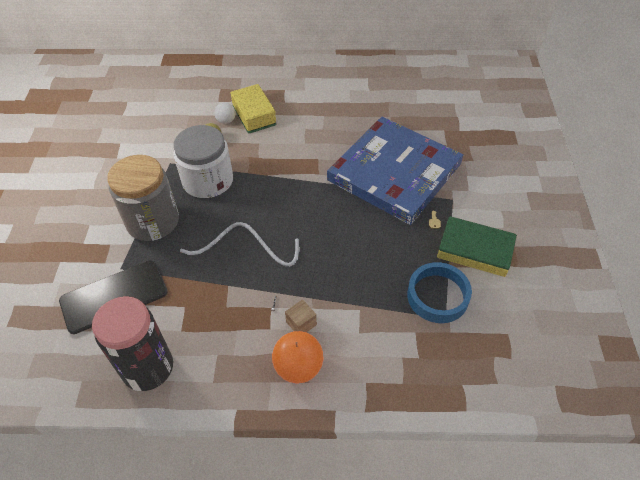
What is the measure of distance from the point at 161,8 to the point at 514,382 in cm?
97.3

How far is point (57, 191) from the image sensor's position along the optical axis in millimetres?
1014

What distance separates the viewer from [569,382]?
0.79 metres

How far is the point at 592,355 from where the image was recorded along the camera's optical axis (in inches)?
32.15

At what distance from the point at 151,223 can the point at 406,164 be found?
17.27 inches

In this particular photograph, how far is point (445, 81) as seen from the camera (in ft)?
3.89

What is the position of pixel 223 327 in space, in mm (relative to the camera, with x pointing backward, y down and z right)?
(-849, 128, -141)

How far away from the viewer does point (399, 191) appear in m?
0.97

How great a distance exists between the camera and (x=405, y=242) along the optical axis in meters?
0.94

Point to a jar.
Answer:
(133, 343)

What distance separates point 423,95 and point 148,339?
2.422 feet

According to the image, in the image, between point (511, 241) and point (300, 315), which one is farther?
point (511, 241)

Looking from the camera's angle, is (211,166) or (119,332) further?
(211,166)

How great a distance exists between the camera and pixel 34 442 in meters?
1.54

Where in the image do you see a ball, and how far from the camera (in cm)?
(224,113), 108.4 cm

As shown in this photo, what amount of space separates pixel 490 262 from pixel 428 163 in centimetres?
22.2

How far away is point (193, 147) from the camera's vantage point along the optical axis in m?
0.94

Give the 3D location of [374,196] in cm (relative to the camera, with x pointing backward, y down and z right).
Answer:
(-96.8, -7.3, 9.1)
